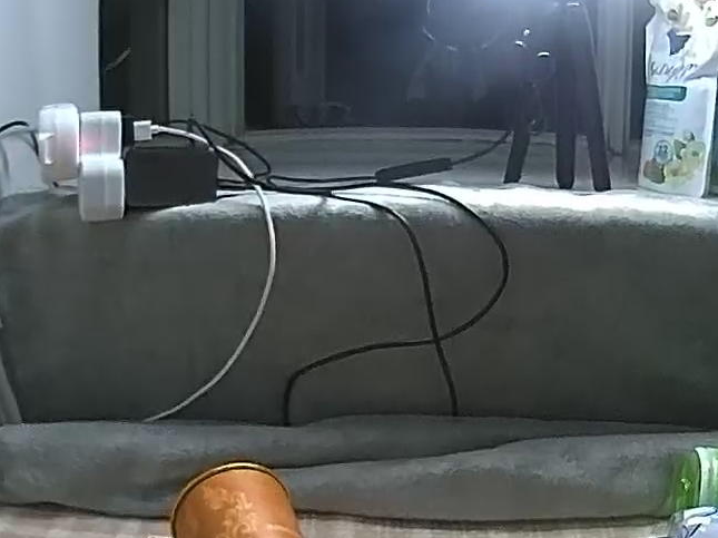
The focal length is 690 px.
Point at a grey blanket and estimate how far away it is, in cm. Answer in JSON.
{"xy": [441, 470], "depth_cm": 43.5}
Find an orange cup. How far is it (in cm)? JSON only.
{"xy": [237, 530], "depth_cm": 33.3}
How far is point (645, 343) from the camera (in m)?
0.453
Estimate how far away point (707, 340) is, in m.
0.452
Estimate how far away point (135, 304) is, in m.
0.448
